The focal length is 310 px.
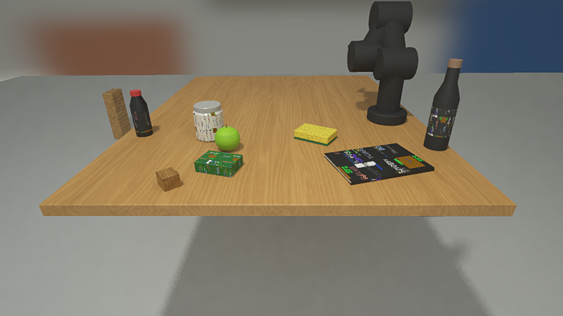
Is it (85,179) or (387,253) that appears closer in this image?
(85,179)

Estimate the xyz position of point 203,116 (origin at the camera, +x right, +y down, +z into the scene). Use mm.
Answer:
(-215, -113, 841)

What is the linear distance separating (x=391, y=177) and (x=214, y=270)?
96.8cm

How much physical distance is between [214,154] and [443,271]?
1165mm

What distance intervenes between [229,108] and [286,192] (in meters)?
0.618

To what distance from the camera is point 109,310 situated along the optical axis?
1.176 meters

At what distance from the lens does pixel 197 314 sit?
45.63 inches

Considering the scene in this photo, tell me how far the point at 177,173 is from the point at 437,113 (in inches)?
25.61

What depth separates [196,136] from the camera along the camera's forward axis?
89.2cm

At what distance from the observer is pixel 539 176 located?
204.8 cm

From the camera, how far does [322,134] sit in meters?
0.857

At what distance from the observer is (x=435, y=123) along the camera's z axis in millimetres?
792

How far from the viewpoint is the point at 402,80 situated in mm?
949

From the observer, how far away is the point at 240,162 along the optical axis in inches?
29.08

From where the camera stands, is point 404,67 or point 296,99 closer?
point 404,67

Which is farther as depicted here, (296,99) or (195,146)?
(296,99)

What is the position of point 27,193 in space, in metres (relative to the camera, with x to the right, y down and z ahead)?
(-1.599, 0.222, 1.916)
